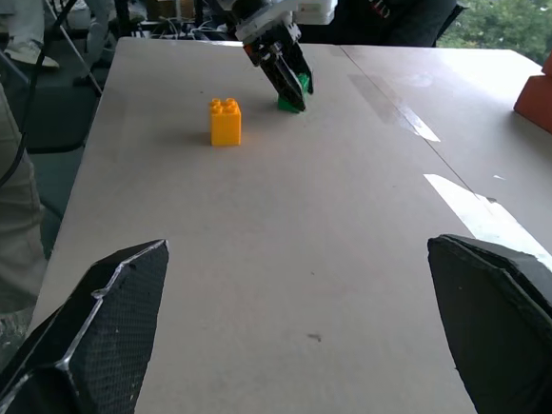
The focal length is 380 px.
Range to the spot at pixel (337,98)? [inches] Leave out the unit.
20.1

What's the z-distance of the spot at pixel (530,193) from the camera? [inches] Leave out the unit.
15.2

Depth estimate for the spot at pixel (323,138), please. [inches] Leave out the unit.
16.8

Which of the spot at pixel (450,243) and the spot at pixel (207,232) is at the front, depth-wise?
spot at pixel (450,243)

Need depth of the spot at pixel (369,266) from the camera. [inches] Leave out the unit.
11.4

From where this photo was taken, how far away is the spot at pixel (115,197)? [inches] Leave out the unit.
12.6

